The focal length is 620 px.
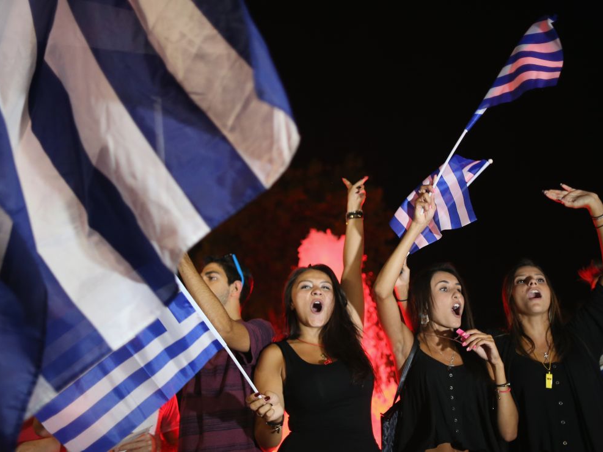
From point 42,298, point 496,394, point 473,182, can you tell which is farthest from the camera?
point 473,182

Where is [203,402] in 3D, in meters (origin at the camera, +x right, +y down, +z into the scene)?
(-0.61, 1.09, 3.81)

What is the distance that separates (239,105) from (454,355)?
100 inches

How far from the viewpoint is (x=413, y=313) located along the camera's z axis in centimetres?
418

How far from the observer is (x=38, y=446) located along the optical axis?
11.5 feet

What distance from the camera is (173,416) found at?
14.0ft

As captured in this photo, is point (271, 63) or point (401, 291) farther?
point (401, 291)

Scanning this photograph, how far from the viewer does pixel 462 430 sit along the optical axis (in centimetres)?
362

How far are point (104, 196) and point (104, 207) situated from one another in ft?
0.13

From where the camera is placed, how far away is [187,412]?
3828 mm

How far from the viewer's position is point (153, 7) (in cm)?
221

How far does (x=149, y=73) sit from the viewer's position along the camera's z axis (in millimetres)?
2231

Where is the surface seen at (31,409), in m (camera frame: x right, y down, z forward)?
(-0.85, 0.57, 1.94)

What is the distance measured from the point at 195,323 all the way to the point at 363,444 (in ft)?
3.90

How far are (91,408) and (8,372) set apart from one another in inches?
33.0

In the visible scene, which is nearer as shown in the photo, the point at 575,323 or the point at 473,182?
the point at 575,323

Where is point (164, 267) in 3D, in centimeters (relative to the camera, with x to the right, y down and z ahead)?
(-47, 14, 213)

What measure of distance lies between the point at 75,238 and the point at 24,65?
0.67 metres

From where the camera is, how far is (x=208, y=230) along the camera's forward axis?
2.05 m

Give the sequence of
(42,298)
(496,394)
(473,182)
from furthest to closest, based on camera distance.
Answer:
1. (473,182)
2. (496,394)
3. (42,298)

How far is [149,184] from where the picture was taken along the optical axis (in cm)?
217

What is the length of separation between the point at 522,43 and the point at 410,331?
7.28 ft

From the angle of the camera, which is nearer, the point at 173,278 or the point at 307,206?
the point at 173,278
